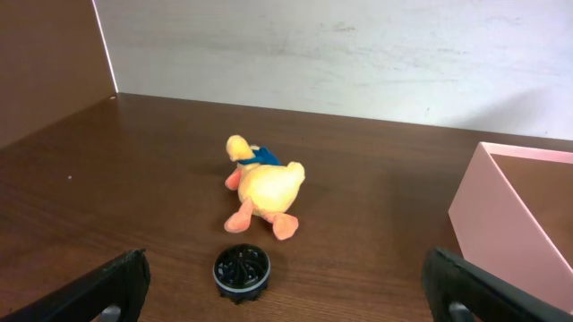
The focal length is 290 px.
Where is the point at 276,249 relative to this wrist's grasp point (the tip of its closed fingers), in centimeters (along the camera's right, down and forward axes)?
(-1.1, 6.0, 21.6)

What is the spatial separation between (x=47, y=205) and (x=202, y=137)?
0.779 ft

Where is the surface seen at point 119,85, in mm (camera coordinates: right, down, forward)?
(-398, -181, 683)

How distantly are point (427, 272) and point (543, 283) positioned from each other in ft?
0.509

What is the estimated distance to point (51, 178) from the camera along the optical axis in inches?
15.94

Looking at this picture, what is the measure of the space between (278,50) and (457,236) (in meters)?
0.440

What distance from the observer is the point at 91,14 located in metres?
0.599

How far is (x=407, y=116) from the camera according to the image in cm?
58.5

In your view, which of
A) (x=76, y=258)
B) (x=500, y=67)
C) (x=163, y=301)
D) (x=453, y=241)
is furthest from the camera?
(x=500, y=67)

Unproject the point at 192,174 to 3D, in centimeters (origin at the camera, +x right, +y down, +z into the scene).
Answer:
(-13.7, 1.9, 42.1)

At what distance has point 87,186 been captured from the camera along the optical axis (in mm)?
391

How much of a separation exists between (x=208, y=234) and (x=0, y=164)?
36.5cm

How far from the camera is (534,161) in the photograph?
30.5 centimetres

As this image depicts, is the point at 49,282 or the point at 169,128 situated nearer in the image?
the point at 49,282

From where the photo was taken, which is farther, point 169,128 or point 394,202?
point 169,128

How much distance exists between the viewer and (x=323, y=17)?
522 mm

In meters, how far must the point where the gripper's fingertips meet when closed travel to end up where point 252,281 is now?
0.175

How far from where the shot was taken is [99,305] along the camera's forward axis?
0.235 feet

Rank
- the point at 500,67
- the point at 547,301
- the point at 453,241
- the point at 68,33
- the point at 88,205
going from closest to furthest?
1. the point at 547,301
2. the point at 453,241
3. the point at 88,205
4. the point at 500,67
5. the point at 68,33

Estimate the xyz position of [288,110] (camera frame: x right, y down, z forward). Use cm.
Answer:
(0.2, -11.1, 62.7)

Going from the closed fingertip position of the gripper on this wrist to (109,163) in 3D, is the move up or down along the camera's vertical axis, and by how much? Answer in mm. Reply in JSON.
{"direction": "up", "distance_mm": 32}

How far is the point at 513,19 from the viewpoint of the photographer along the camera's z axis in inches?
18.36

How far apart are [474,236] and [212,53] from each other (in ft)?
1.801

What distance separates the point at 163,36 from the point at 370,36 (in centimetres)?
41.6

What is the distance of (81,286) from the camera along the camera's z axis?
0.068 meters

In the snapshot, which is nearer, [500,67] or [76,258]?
[76,258]

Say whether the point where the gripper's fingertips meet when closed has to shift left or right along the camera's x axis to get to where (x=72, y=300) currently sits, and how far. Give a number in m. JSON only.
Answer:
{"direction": "left", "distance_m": 0.046}
